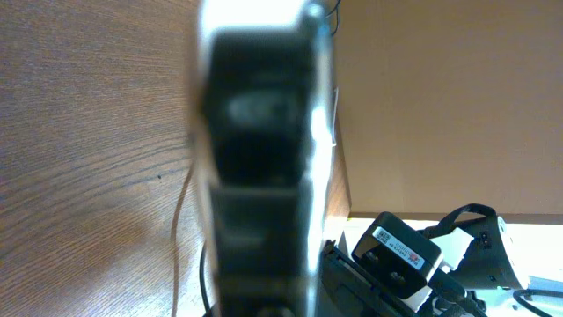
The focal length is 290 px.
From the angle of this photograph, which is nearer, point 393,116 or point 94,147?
point 94,147

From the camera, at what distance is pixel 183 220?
0.920 feet

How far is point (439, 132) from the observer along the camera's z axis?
835 millimetres

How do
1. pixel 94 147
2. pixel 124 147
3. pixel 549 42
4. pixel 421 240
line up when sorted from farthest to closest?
pixel 549 42 > pixel 124 147 > pixel 94 147 > pixel 421 240

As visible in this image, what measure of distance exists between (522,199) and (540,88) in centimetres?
30.4

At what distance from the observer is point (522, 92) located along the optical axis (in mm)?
739

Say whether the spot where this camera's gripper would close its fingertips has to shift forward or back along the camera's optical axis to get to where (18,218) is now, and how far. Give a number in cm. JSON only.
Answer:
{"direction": "forward", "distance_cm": 6.8}

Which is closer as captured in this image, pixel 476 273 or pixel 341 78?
pixel 476 273

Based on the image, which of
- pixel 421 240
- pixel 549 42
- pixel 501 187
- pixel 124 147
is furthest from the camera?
pixel 501 187

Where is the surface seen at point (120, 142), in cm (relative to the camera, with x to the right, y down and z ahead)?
(-12.9, -1.4, 22.6)

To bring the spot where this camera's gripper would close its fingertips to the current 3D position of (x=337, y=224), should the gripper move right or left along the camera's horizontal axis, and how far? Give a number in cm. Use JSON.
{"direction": "right", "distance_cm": 16.2}

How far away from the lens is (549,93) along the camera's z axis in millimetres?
720

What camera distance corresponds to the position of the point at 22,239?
163mm

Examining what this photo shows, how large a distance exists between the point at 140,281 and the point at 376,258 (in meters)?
0.185

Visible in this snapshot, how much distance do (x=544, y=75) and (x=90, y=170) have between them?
97.6 cm

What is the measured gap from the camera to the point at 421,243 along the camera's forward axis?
16.8cm

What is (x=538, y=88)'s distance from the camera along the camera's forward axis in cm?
72.5

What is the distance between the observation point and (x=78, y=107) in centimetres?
20.0

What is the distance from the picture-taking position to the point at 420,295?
17.7cm

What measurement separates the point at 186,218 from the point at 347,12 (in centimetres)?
77.7

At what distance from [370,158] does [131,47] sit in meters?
0.812

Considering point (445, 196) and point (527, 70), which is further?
point (445, 196)

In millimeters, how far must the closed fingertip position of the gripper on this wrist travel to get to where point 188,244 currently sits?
216

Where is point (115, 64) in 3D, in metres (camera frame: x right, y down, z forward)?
(-0.135, -0.077, 0.229)

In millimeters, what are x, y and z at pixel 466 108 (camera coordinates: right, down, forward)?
(517, -141, 793)

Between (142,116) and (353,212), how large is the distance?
87.4 centimetres

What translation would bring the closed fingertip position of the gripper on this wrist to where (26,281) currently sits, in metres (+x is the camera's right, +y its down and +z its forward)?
(-0.147, 0.037, 0.068)
